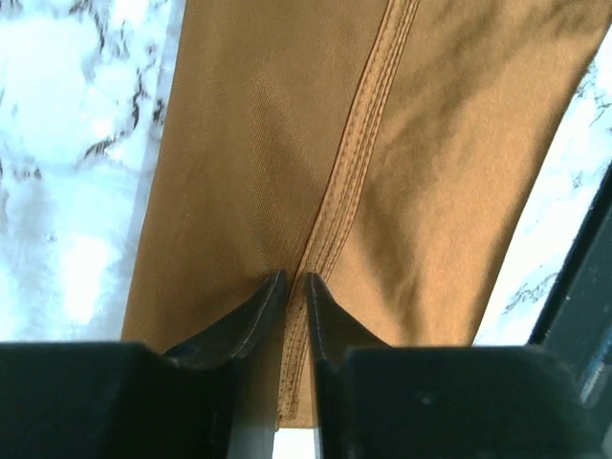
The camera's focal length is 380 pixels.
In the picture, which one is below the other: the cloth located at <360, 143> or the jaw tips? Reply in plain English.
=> The jaw tips appear below the cloth located at <360, 143> in the picture.
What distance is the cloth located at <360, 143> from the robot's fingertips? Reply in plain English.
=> The cloth located at <360, 143> sits 6.0 centimeters from the gripper's fingertips.
